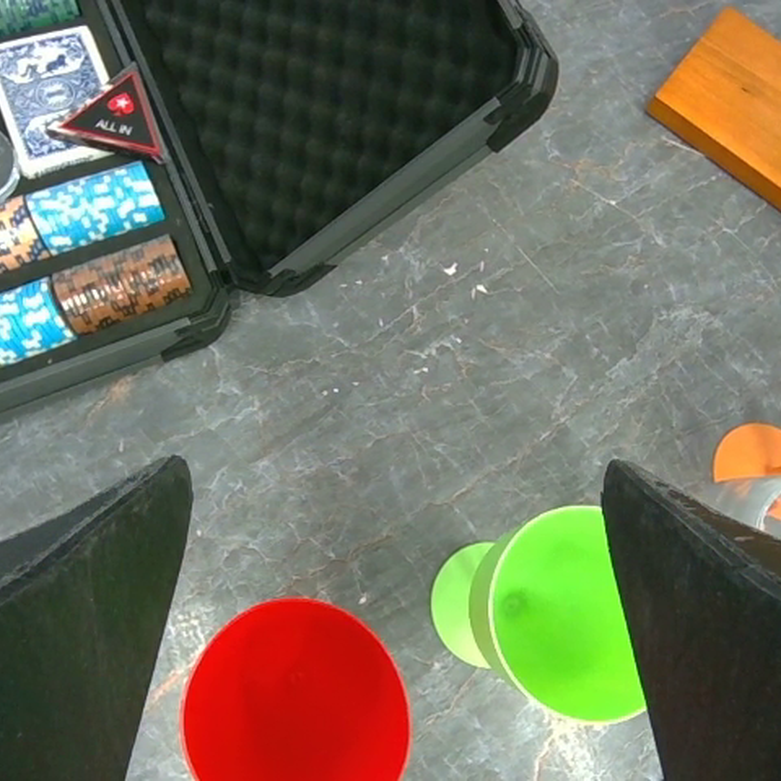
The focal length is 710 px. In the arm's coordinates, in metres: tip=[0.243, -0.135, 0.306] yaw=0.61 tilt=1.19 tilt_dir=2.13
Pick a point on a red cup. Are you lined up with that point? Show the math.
Red cup: at (293, 703)
Where the gripper would land if lowered vertically: (345, 568)
Offset right in the picture ≈ -0.024 m
Offset up in the picture ≈ -0.061 m
Picture right, in the arm's axes = (cos(yaw), sin(yaw)) = (cos(0.61), sin(0.61)) = (0.820, 0.573)
Picture up, in the arm's axes = (-sin(yaw), cos(yaw)) = (-0.573, 0.820)
Move = offset right * picture right + offset up * picture up = -0.024 * (0.820, 0.573) + (-0.061) * (-0.573, 0.820) = (0.015, -0.064) m
Target = tip + move = (0.243, -0.135) + (0.015, -0.064) = (0.258, -0.199) m
Length of the move = sqrt(0.015^2 + (-0.064)^2) = 0.066 m
Lined up (within 0.02 m)? 0.066 >= 0.02, so no
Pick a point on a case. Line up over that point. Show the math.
Case: at (337, 101)
Where the gripper would land if lowered vertically: (345, 568)
Offset right in the picture ≈ -0.013 m
Offset up in the picture ≈ 0.248 m
Picture right, in the arm's axes = (cos(yaw), sin(yaw)) = (cos(0.61), sin(0.61)) = (0.820, 0.573)
Picture up, in the arm's axes = (-sin(yaw), cos(yaw)) = (-0.573, 0.820)
Move = offset right * picture right + offset up * picture up = -0.013 * (0.820, 0.573) + 0.248 * (-0.573, 0.820) = (-0.153, 0.196) m
Target = tip + move = (0.243, -0.135) + (-0.153, 0.196) = (0.090, 0.061) m
Length of the move = sqrt((-0.153)^2 + 0.196^2) = 0.249 m
Lined up before the move (within 0.02 m)? 0.249 >= 0.02, so no
